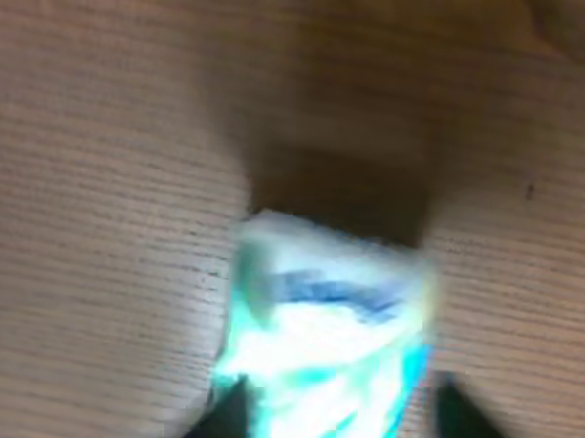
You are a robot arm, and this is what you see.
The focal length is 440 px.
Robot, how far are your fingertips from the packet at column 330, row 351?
1.5 cm
